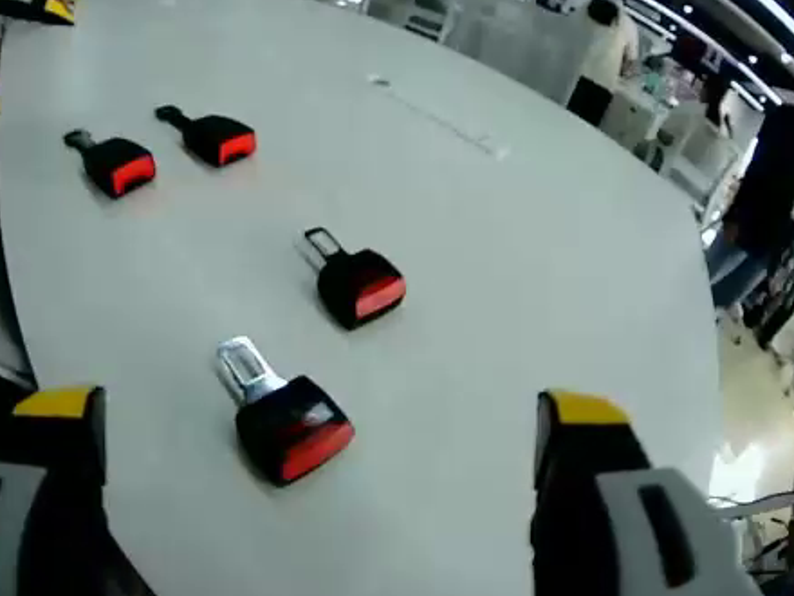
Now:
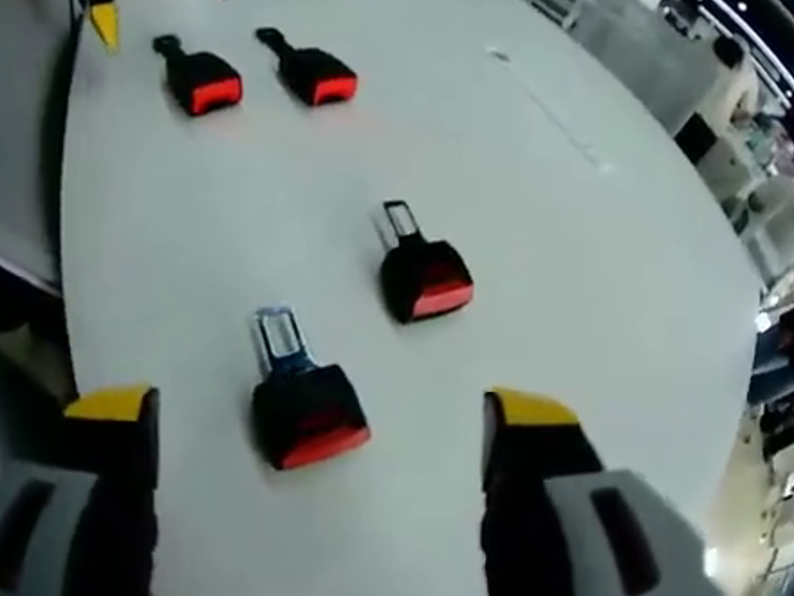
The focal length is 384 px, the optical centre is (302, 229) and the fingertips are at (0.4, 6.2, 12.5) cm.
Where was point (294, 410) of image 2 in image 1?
[277, 426]
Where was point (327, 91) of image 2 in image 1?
[230, 150]
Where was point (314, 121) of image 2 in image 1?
[225, 180]
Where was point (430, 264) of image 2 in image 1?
[360, 271]
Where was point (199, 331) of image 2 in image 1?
[168, 379]
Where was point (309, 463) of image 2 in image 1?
[306, 472]
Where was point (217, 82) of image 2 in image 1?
[131, 162]
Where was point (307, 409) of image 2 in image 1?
[289, 422]
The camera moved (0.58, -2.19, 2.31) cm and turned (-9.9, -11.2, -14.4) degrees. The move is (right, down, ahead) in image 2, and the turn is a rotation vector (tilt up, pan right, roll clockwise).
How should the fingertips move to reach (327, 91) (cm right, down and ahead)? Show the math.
Match in image 1: (230, 150)
Lens distortion: too large to triangulate
Estimated depth ≈ 31.8 cm
Right of the camera ≈ 2.2 cm
Down from the camera ≈ -12.0 cm
Offset = (right, down, depth) - fingertips = (2.2, -12.0, 31.8) - (0.4, 6.2, 12.5) = (1.8, -18.2, 19.3) cm
Is that point where the fingertips would close? no
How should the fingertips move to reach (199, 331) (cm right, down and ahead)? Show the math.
Match in image 1: (168, 379)
Lens distortion: too large to triangulate
Estimated depth ≈ 20.3 cm
Right of the camera ≈ -5.8 cm
Down from the camera ≈ 5.7 cm
Offset = (right, down, depth) - fingertips = (-5.8, 5.7, 20.3) - (0.4, 6.2, 12.5) = (-6.2, -0.5, 7.8) cm
Is that point where the fingertips would close? no
